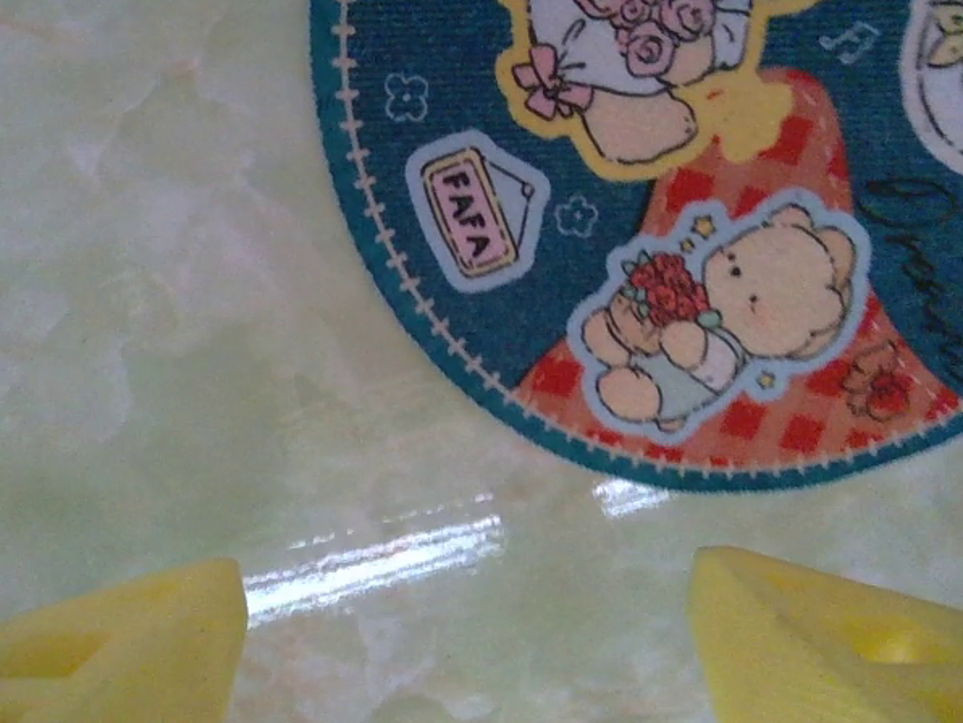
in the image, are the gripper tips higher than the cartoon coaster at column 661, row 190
No.
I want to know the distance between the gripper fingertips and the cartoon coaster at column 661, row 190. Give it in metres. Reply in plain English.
The distance separating the cartoon coaster at column 661, row 190 from the fingertips is 0.083 m.
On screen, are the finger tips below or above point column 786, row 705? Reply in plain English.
The finger tips appear above point column 786, row 705 in the picture.
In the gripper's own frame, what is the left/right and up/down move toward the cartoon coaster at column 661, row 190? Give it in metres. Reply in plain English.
To center the cartoon coaster at column 661, row 190 on the tool axis, the gripper moves 0.039 m right and 0.046 m up.
